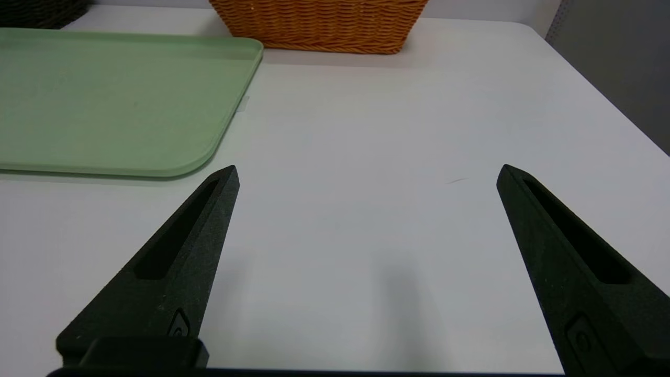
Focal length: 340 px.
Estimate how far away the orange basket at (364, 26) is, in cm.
42.8
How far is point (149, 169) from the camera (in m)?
0.265
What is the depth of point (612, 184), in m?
0.274
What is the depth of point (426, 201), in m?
0.254
